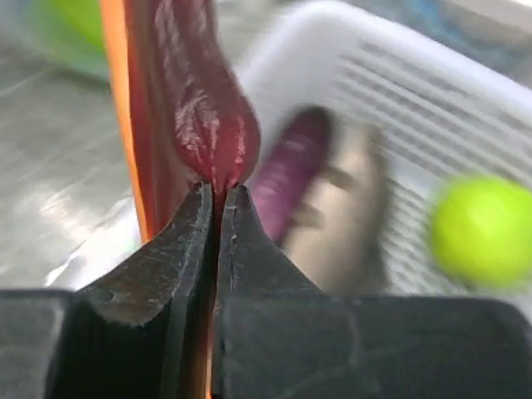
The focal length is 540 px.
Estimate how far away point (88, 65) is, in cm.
43.7
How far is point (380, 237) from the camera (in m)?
0.39
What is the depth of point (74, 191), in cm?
40.0
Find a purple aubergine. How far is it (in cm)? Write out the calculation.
Pixel: (292, 174)
Endpoints: (267, 158), (312, 183)
Size in the image = sqrt((312 - 267)**2 + (183 - 158)**2) = 51 px
Actual size ~ 3.7 cm
Distance = focal length * actual size / size in the image = 540 * 3.7 / 51 = 39.2 cm
